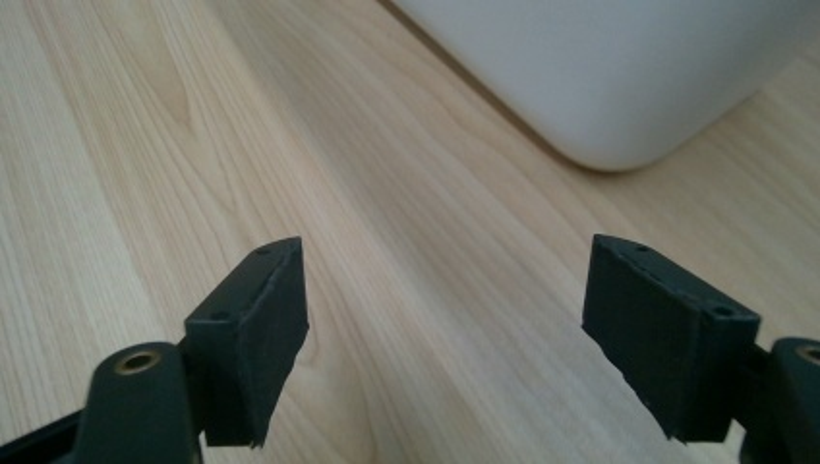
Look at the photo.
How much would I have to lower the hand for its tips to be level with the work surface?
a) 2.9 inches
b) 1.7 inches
b) 1.7 inches

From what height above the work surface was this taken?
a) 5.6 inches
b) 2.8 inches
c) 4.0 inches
a) 5.6 inches

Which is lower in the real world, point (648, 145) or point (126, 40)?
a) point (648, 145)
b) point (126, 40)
b) point (126, 40)

